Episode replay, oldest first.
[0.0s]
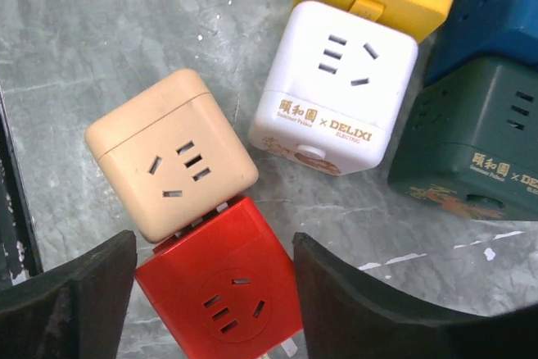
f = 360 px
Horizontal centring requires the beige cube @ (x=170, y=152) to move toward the right.
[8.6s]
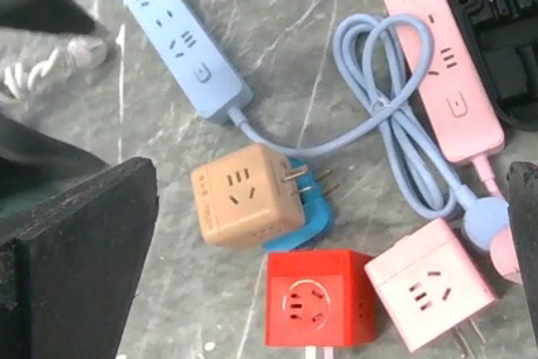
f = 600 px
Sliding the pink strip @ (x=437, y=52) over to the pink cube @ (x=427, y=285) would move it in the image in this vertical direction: down.
